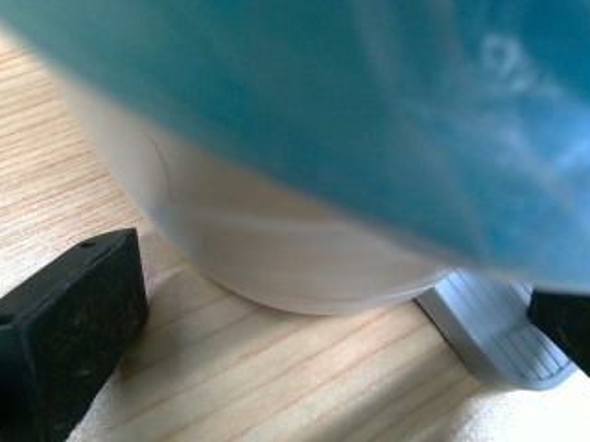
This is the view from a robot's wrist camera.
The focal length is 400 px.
Give me the depth of the spot at pixel (142, 369). (in cm) about 9.0 cm
At what distance from the camera does the spot at pixel (174, 341) appear (cm)? about 9.3 cm
the depth at the grey pedal (cm)? about 8.4 cm
